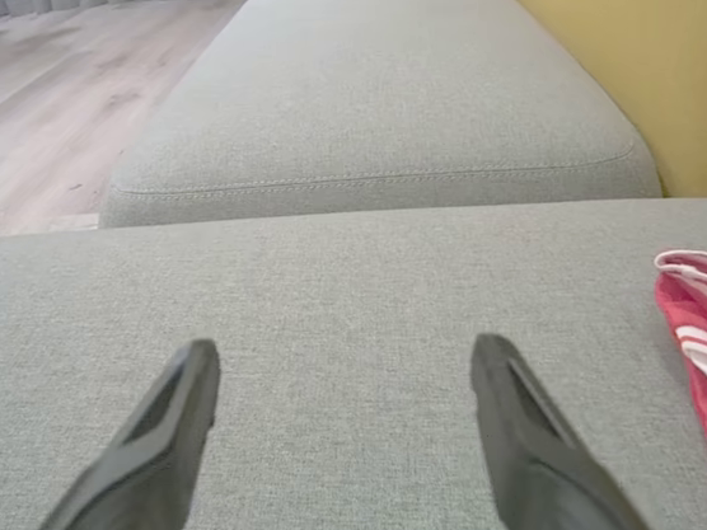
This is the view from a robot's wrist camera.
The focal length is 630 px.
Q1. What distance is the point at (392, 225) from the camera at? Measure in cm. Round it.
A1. Depth: 42 centimetres.

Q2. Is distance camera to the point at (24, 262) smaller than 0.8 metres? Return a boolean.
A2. True

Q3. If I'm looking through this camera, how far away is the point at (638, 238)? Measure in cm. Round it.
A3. Roughly 39 centimetres.

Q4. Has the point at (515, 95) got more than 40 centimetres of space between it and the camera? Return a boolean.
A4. True

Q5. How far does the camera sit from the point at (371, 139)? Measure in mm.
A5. The camera is 610 millimetres from the point at (371, 139).

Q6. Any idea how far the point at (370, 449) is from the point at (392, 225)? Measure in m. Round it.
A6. The distance is about 0.21 metres.

